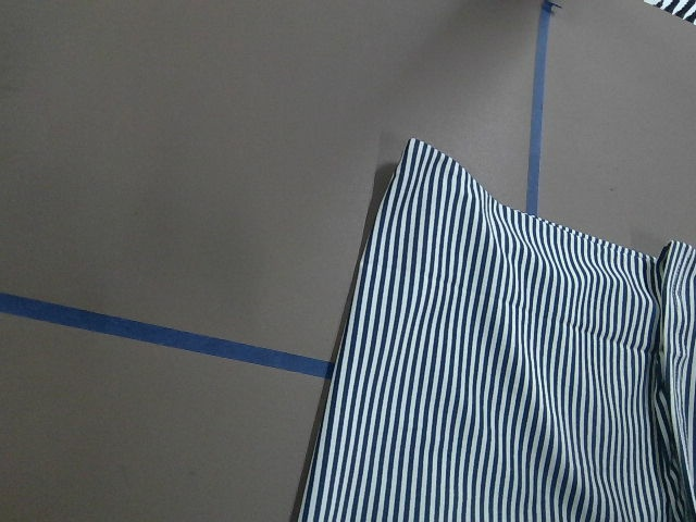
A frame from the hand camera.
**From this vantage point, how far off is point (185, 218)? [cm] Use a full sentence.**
Point (185, 218) is at a depth of 30.3 cm.

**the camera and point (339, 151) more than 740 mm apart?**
No.

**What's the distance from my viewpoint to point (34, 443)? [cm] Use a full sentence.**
In camera coordinates, point (34, 443) has a depth of 25.2 cm.

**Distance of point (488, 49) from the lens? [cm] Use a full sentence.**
Point (488, 49) appears at a camera distance of 40.7 cm.

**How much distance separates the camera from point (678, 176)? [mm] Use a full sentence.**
The z-distance from the camera to point (678, 176) is 433 mm.

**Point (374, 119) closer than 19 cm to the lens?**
No.

